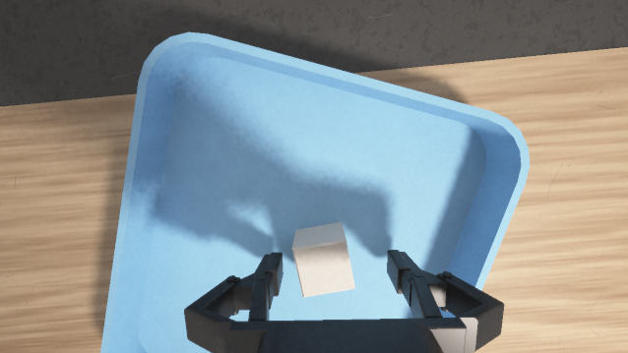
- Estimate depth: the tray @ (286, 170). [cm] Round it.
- Maybe 17 cm.
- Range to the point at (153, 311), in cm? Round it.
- The camera is 19 cm from the point at (153, 311).
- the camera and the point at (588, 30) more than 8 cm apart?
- Yes.
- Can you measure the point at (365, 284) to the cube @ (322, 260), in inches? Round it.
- Roughly 2 in.
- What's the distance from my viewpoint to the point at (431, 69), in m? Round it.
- Estimated at 0.16 m.
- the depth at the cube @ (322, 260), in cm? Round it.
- 15 cm.
